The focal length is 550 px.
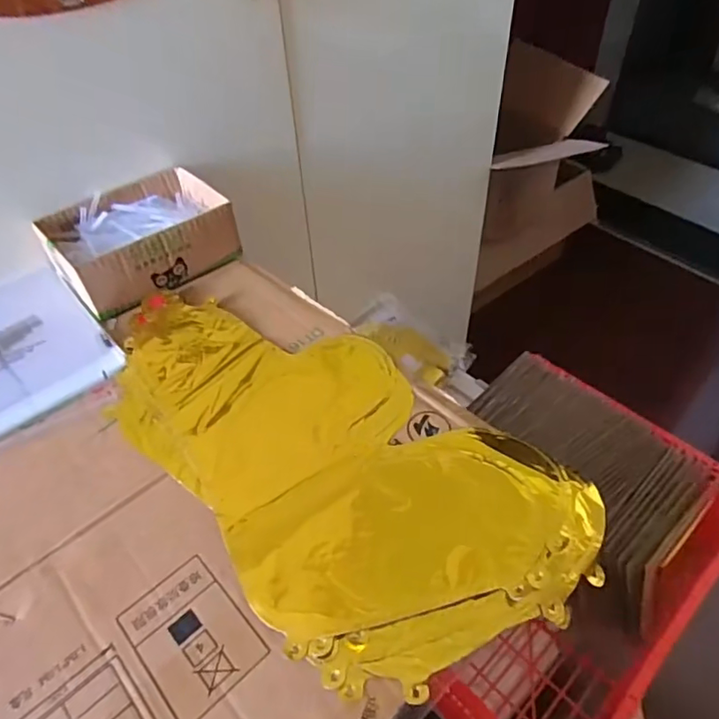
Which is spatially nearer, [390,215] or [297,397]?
[297,397]

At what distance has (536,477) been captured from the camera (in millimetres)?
433

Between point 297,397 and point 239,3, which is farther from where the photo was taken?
point 239,3

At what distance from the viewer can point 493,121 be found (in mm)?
1087

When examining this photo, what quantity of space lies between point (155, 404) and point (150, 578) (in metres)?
0.161

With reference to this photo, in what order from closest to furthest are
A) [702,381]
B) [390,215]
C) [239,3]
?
[239,3]
[390,215]
[702,381]

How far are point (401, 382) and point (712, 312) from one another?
1543mm

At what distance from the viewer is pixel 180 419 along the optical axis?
48.6cm

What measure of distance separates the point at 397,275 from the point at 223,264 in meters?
0.686

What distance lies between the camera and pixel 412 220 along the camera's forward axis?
121.7cm

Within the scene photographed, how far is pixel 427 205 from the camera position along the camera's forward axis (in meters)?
1.198

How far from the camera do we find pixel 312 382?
1.654 ft

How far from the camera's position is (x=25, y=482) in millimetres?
454

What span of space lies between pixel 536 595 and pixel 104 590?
0.300 metres

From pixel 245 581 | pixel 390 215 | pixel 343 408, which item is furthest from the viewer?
pixel 390 215

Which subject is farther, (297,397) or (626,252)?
(626,252)

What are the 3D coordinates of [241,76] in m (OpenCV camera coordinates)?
(-0.146, -0.350, 0.682)

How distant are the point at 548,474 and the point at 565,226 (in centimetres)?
135.6

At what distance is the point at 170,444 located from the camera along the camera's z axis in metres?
0.469

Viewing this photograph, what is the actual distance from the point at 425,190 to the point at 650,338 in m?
1.077

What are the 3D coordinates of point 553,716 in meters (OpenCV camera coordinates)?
(0.227, 0.419, 0.647)

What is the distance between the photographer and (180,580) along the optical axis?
39.1 centimetres

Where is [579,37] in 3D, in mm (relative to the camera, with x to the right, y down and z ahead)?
(704, -1029, 1763)
